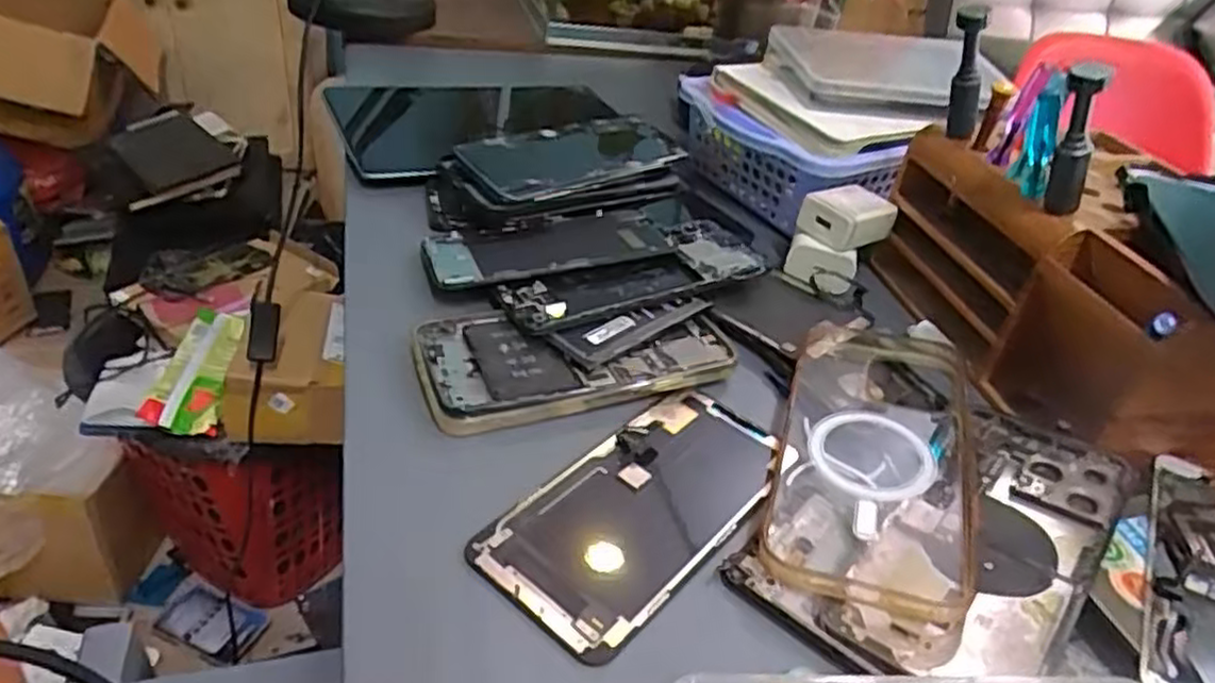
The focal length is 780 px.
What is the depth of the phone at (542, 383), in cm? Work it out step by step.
Edge pixels: (419, 385), (723, 334)
Real span across the view ~ 16.1 cm
Span in the image = sqrt((723 - 419)**2 + (385 - 334)**2) = 308 px
Depth = focal length * real span / span in the image = 780 * 16.1 / 308 = 40.8 cm
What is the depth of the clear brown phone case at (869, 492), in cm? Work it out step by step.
Edge pixels: (869, 329), (869, 608)
Real span across the view ~ 12.9 cm
Span in the image = 608 - 329 = 279 px
Depth = focal length * real span / span in the image = 780 * 12.9 / 279 = 36.1 cm
